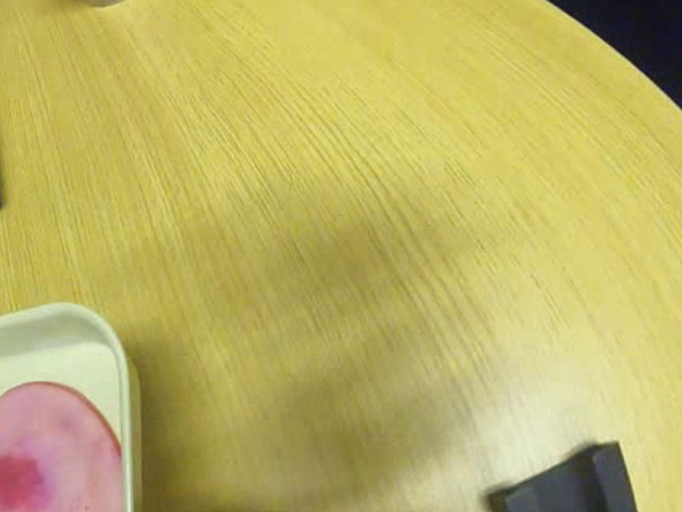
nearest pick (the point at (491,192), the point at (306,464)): the point at (306,464)
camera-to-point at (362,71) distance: 30 cm
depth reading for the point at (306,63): 31 cm
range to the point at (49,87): 34 cm
